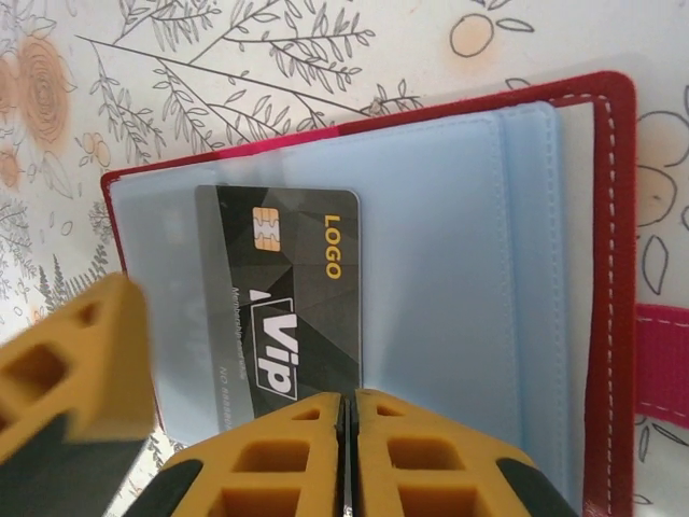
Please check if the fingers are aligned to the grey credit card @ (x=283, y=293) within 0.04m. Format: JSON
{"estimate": true}
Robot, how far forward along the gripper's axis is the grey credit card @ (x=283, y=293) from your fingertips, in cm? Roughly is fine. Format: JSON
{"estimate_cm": 3}
